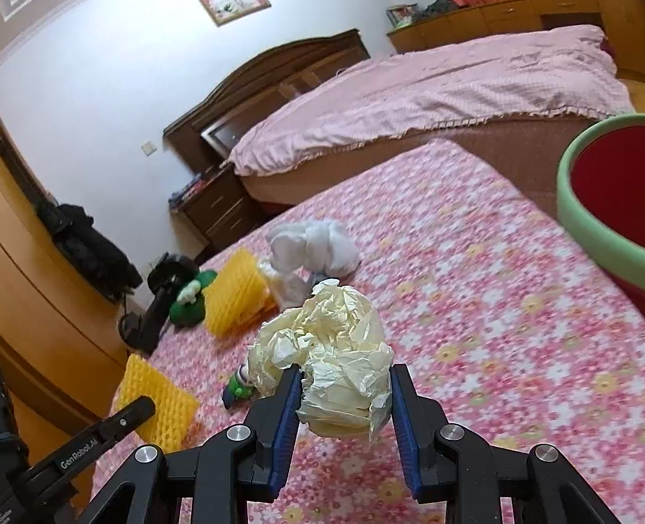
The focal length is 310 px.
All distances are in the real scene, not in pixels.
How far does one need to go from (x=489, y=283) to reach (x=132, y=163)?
2231 mm

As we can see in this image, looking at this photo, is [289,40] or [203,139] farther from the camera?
[289,40]

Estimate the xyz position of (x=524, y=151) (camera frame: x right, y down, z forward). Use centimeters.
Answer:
(46.9, -27.5, 60.5)

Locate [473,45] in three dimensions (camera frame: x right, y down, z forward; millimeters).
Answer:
(869, -1351, 1424)

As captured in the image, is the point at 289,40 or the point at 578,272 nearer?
the point at 578,272

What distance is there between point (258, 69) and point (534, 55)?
1.997 meters

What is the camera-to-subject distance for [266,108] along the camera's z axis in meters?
2.156

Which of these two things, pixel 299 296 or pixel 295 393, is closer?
pixel 295 393

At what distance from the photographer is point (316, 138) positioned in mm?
1239

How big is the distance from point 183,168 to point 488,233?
2198 millimetres

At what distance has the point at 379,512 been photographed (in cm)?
11.9

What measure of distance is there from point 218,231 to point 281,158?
0.687 metres

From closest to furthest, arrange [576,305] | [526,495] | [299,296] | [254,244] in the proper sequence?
[526,495] < [576,305] < [299,296] < [254,244]

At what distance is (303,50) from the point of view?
2.292 metres

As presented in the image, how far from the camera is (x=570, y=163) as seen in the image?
0.205 meters

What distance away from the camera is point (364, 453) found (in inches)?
5.89

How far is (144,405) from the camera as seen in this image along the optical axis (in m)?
0.199

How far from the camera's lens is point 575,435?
92 mm

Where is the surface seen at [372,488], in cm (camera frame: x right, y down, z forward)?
(2.4, 11.7, 13.2)

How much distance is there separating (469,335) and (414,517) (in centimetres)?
10.9

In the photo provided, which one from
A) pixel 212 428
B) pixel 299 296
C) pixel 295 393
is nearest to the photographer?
pixel 295 393

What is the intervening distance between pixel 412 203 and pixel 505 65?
920 millimetres

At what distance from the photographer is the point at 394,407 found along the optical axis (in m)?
0.094
